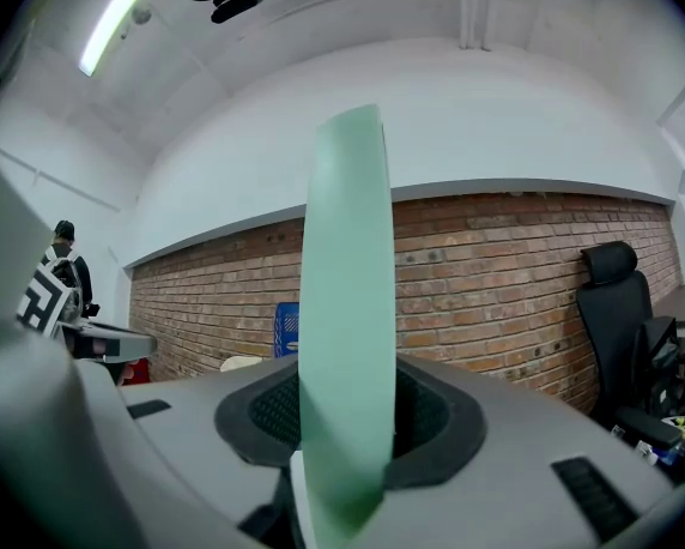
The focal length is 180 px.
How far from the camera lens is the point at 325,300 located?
0.304ft

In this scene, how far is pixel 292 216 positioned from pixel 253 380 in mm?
768

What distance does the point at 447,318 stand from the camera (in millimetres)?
578

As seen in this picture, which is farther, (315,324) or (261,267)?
(261,267)

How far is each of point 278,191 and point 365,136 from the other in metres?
0.715

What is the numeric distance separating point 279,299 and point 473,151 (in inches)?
38.85

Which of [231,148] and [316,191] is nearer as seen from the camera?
[316,191]

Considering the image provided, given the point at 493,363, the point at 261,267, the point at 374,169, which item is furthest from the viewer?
the point at 261,267

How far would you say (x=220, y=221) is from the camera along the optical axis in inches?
31.02

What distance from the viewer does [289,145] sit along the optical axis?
0.730 m

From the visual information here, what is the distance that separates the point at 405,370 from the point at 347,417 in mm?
36

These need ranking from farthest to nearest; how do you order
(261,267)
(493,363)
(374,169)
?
(261,267), (493,363), (374,169)

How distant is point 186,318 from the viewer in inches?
38.03

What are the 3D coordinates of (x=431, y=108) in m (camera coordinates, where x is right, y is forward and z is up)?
(0.383, 0.565, 0.727)

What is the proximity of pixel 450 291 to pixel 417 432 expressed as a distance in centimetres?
62.9

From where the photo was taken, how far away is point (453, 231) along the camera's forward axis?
616 millimetres

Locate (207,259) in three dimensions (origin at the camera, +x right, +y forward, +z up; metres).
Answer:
(-0.830, 0.981, 0.086)

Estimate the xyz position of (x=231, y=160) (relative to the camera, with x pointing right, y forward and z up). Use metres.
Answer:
(-0.648, 0.855, 0.652)

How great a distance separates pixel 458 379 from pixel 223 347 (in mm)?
1075

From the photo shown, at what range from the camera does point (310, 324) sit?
0.305 feet

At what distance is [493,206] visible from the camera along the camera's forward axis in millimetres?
577

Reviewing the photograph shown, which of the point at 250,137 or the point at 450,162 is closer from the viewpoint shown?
the point at 450,162

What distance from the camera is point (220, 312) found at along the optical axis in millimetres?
874
